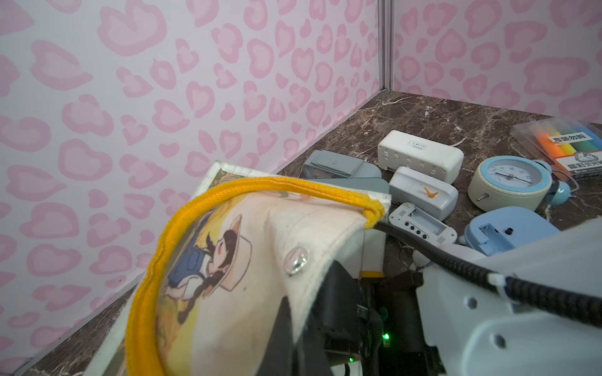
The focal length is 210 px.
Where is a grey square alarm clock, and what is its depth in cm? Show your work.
Position in the image: (327, 165)
Endpoints: (303, 164), (372, 164)
Span in pixels = 372 - 303 = 69 px
True span ≈ 12.7 cm
Distance = focal length × true span / span in pixels = 210 × 12.7 / 69 = 38.7 cm
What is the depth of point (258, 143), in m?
0.556
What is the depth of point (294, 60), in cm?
52.4
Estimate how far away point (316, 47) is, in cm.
54.3
